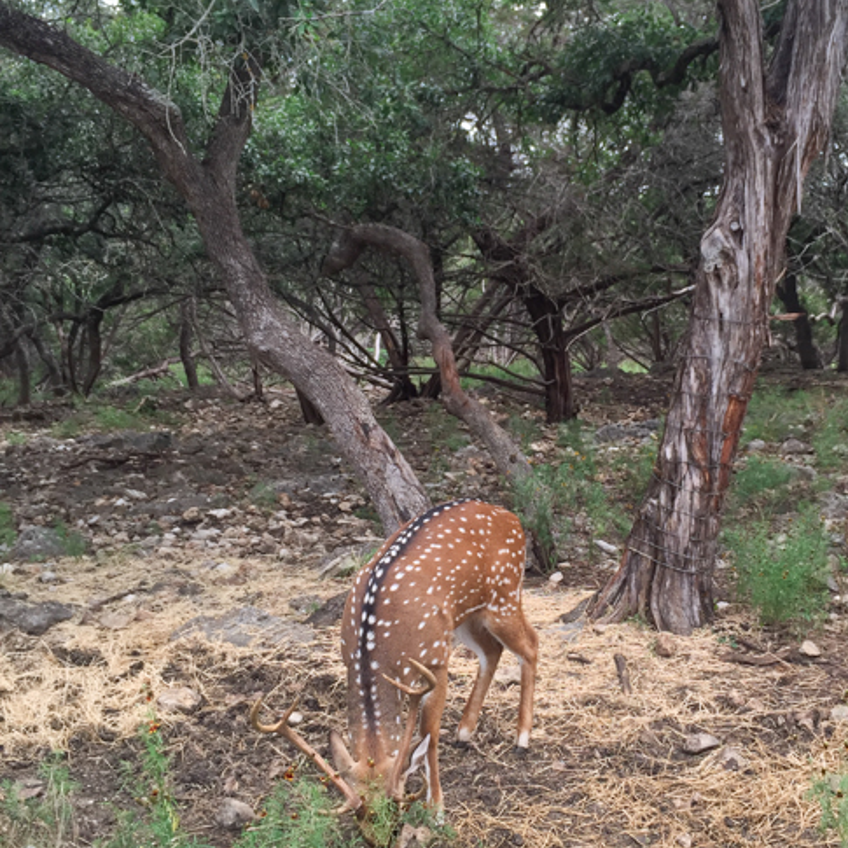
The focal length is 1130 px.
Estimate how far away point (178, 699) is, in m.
5.953
